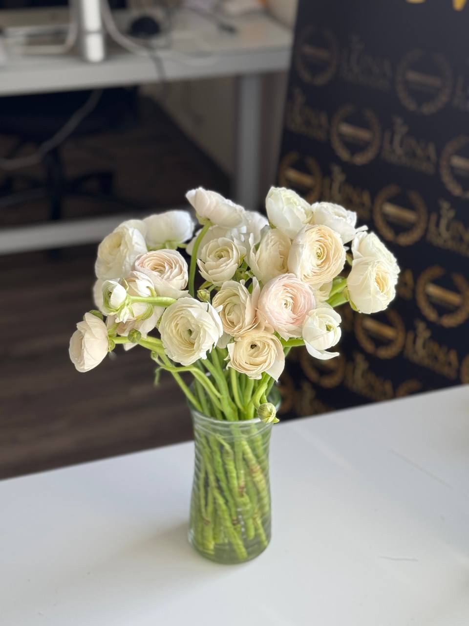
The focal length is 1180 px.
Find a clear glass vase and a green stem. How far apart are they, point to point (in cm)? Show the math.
Clear glass vase: pixel (230, 489), depth ≈ 133.8 cm
Green stem: pixel (195, 257), depth ≈ 132.1 cm
Offset in the image plane ≈ 26.4 cm
Depth offset = 133.8 − 132.1 = 1.7 cm
Total distance = √(offset in the image plane² + depth offset²) = √(26.4² + 1.7²) = 26.5 cm
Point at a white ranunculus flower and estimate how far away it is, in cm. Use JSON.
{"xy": [189, 330], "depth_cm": 118.9}
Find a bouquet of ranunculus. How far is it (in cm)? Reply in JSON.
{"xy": [232, 330], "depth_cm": 120.3}
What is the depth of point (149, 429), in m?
2.664
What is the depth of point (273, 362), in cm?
121.7
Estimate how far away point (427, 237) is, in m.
2.167
